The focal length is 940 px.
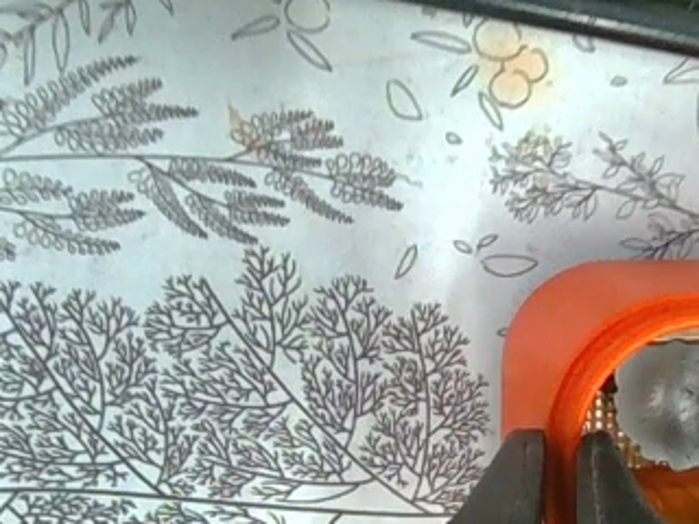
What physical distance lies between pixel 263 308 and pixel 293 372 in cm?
1.4

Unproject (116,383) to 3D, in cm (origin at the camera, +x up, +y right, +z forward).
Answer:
(-2.4, -4.3, 19.5)

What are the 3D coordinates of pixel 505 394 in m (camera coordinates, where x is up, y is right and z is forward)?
(-0.027, 0.032, 0.188)

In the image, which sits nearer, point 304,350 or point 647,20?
point 647,20

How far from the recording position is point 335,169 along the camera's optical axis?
0.628ft

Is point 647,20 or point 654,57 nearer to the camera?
point 647,20

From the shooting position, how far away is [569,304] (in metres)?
0.16

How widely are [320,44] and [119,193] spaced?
0.154ft

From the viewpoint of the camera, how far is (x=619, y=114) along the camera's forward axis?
189 mm

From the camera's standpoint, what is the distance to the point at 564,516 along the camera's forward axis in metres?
0.13

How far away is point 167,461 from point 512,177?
0.291 feet

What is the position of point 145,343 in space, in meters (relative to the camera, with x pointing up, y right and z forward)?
(-0.016, -0.038, 0.195)

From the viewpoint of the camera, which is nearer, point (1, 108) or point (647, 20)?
point (647, 20)

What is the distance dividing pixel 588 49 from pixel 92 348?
113 mm

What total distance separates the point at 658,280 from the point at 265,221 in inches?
3.06

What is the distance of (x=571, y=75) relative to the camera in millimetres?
189

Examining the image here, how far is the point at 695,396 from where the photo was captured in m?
0.18

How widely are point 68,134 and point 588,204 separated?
0.327 feet

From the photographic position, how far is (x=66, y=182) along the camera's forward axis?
193 millimetres

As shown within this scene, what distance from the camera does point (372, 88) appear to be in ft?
0.62

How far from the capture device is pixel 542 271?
192 mm
